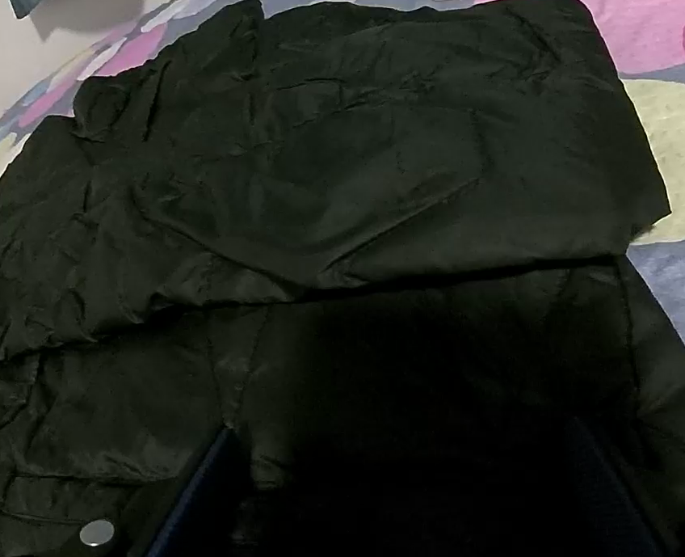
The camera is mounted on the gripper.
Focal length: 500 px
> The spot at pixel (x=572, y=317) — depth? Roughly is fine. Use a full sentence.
From the lens, the spot at pixel (x=572, y=317) is about 11 cm away.
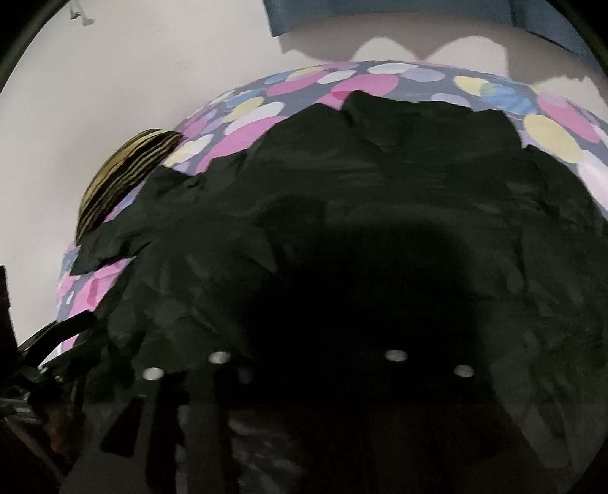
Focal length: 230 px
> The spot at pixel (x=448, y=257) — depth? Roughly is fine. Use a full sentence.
From the lens, the spot at pixel (x=448, y=257) is about 12 cm away.
